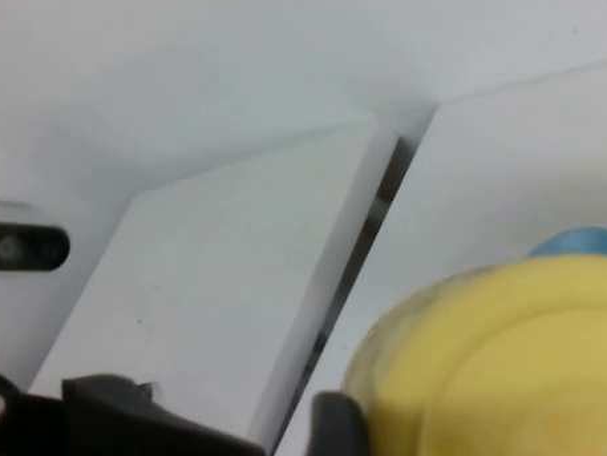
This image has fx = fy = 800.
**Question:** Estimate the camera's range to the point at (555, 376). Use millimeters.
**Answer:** Approximately 120 millimeters.

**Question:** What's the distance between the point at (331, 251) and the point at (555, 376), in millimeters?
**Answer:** The distance is about 704 millimeters.

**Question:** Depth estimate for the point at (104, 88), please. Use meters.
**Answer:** Around 1.055 meters.

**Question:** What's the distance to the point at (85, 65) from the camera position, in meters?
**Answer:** It's 1.017 meters away.

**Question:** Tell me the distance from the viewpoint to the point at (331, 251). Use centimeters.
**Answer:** Approximately 82.4 centimeters.

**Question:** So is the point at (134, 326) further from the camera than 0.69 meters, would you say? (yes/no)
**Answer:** Yes

